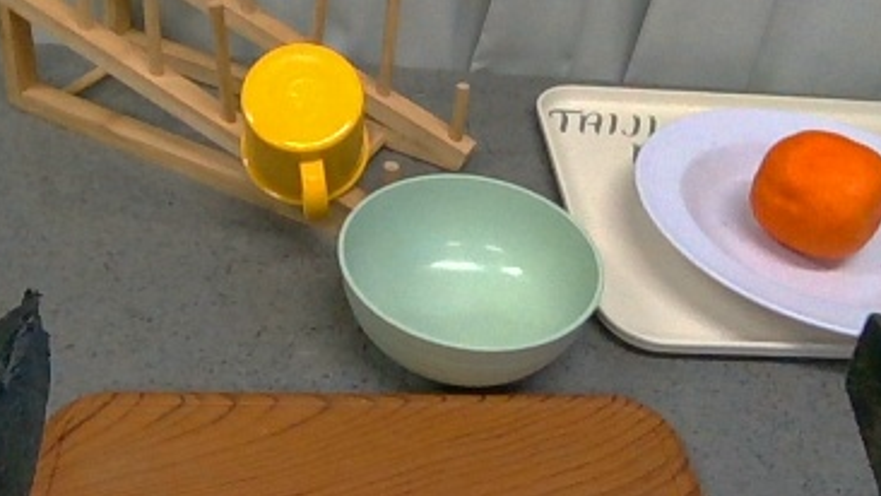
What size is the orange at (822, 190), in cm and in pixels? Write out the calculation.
True size: about 7.3 cm
Edge pixels: (793, 249), (848, 139)
Size in the image = sqrt((848 - 793)^2 + (249 - 139)^2) = 123 px
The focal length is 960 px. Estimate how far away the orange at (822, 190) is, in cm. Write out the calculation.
Depth = focal length * true size / size in the image = 960 * 7.3 / 123 = 57.0 cm
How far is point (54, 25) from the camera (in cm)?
62.7
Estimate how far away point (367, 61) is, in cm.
77.3
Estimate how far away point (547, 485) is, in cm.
43.6
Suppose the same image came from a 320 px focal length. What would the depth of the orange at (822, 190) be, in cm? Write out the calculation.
Depth = focal length * true size / size in the image = 320 * 7.3 / 123 = 19.0 cm
